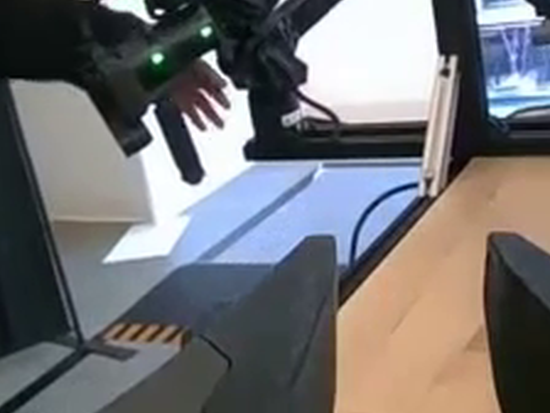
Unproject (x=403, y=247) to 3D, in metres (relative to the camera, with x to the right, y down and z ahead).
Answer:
(0.106, 0.032, 0.647)

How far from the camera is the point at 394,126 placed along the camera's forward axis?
909mm

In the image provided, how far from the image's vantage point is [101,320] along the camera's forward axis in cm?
270.2

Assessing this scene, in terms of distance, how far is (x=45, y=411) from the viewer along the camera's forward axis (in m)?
2.27

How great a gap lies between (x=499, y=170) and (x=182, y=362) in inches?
28.64

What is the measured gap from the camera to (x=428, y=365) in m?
0.48

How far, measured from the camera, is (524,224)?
24.92 inches

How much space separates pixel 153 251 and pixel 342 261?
2573 mm

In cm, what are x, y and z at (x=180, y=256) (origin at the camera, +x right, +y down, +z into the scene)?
(-34.6, 18.3, 306.8)

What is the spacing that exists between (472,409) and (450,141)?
38.6 centimetres

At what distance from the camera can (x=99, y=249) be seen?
10.918 ft

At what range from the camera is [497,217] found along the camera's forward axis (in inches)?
26.05

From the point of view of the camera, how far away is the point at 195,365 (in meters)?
0.07

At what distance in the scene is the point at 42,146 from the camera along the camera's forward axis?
3529 millimetres

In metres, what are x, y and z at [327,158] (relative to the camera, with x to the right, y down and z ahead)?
(0.063, -0.056, 0.915)
